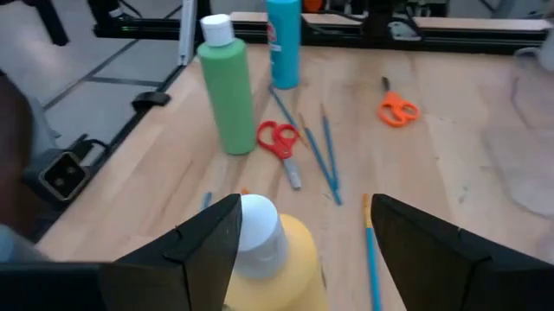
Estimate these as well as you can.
To focus on the white cap located at (216, 22) instead of the yellow bottle located at (275, 284), should a photographer set the lens nearer or farther?
farther

If pixel rows were numbered from the bottom of the photo upward, which of the green bottle located at (222, 52) or the yellow bottle located at (275, 284) would sit on a lower-numbered row?
the yellow bottle

Is the sign of range_to(the green bottle located at (222, 52)) minus range_to(the yellow bottle located at (275, 284)) positive or negative?
positive

